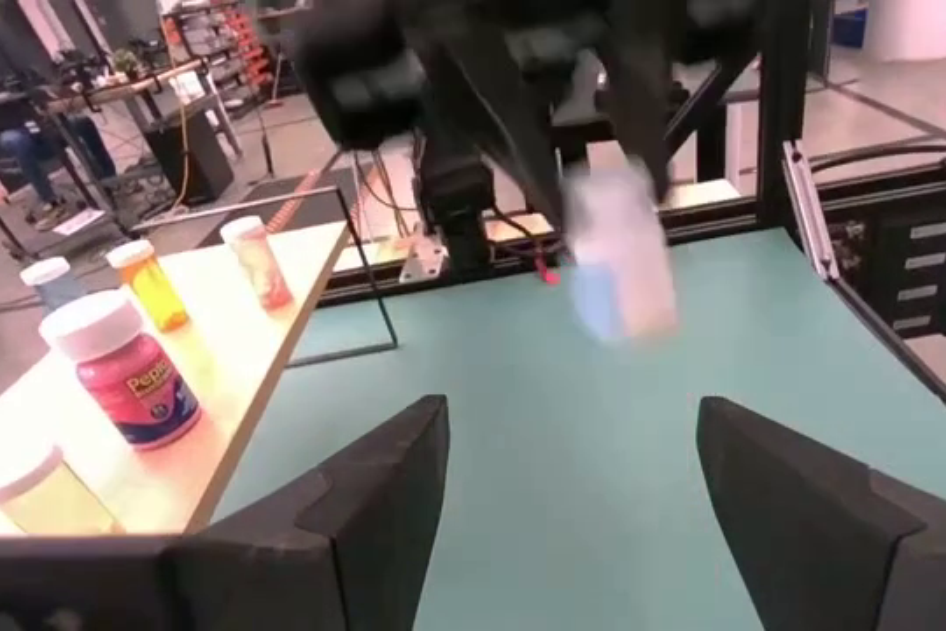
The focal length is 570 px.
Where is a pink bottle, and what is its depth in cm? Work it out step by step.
Location: (91, 330)
Opposite edges: (75, 302), (169, 442)
Apparent span = sqrt((169 - 75)**2 + (442 - 302)**2) = 169 px
Actual span ~ 8.3 cm
Depth = focal length * actual span / apparent span = 570 * 8.3 / 169 = 28.0 cm
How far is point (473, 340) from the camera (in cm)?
58.6
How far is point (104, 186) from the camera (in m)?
3.706
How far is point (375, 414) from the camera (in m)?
0.521
